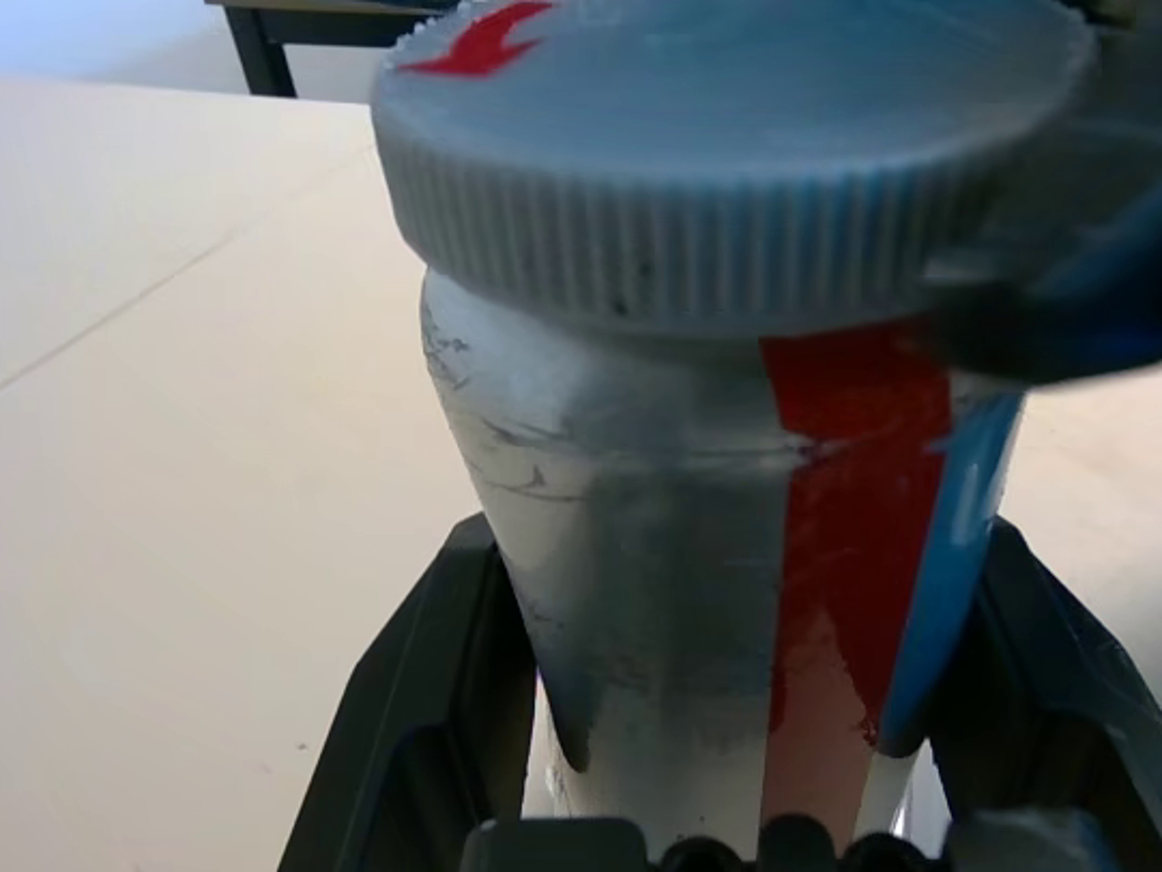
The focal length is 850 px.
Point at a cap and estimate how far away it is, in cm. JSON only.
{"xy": [671, 149], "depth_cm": 5.5}
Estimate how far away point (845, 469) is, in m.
0.064
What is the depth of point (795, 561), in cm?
6.9
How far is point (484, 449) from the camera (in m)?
0.072
